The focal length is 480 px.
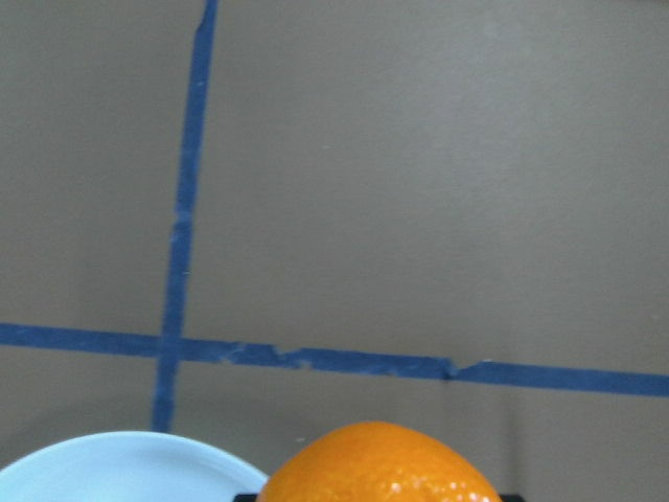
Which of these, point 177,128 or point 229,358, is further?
point 177,128

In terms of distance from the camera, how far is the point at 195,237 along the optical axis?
0.726ft

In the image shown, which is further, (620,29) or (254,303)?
(620,29)

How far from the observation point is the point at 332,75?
0.783 ft

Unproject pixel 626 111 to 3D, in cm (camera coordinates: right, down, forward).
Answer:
(14.3, -6.8, 23.6)

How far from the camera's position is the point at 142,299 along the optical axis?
0.216 meters

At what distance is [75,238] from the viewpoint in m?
0.221

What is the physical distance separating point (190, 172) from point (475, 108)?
0.140m

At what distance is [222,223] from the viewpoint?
8.77 inches

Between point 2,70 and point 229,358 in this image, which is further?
point 2,70

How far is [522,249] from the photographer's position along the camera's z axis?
0.222 meters

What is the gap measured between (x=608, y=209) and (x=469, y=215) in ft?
0.216

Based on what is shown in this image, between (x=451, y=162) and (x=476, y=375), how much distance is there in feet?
0.323

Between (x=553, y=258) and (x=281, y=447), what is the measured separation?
14.7 centimetres

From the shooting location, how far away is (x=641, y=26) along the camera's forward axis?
0.246 m

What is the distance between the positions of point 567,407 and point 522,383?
2.1 cm

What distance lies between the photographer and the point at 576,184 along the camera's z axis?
0.750 ft

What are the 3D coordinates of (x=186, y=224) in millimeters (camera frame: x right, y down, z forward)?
(-69, -12, 223)

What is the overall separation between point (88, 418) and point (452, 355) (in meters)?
0.159

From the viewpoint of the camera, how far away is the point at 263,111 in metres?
0.234

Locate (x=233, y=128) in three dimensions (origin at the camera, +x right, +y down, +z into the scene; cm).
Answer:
(-4.9, -5.8, 23.2)
